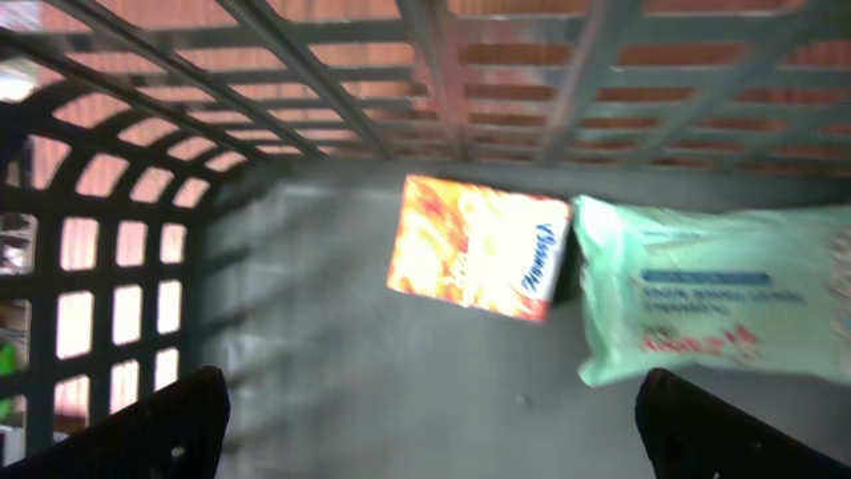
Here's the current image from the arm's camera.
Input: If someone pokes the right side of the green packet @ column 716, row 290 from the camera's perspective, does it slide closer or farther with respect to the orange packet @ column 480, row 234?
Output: closer
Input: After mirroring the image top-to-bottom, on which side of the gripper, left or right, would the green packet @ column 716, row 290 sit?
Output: right
